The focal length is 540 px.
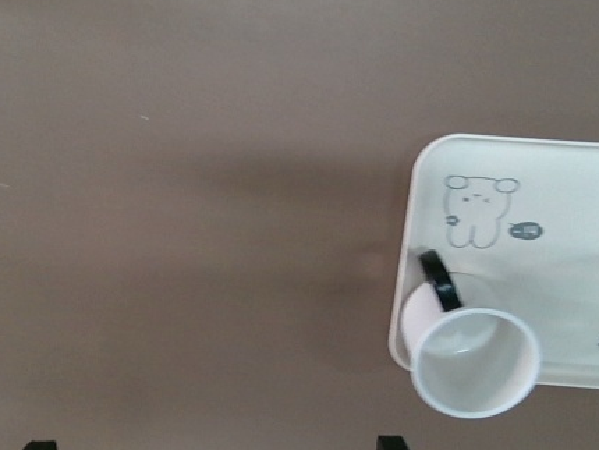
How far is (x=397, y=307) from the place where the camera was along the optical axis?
487mm

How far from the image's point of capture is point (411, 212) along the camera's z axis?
45.9 centimetres

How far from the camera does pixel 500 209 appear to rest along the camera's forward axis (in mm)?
463

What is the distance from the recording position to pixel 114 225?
0.470 metres

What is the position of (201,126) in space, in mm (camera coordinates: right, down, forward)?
(-82, -82, 446)

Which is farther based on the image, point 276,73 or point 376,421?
point 376,421

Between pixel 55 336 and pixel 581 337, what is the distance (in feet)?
1.601

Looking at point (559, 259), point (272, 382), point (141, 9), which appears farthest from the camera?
point (272, 382)

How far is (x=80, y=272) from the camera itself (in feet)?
1.584

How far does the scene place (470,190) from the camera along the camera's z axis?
1.503 feet

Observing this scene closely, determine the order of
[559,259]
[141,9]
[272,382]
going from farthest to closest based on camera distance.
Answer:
[272,382]
[559,259]
[141,9]

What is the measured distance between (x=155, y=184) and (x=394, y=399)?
30.1cm

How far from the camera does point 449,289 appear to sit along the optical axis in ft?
1.349

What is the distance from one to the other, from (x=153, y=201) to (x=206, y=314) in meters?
0.115

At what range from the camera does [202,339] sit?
501 mm

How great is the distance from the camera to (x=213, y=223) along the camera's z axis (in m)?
0.469

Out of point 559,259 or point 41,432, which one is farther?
point 41,432

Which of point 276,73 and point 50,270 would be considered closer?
point 276,73

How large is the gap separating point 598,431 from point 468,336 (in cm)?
16.4

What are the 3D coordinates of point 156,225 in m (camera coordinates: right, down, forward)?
(-0.127, 0.000, 0.470)

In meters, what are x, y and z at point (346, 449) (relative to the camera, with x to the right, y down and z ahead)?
(0.046, 0.224, 0.535)

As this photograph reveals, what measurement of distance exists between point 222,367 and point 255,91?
25.7 cm

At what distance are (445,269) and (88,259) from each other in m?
0.310
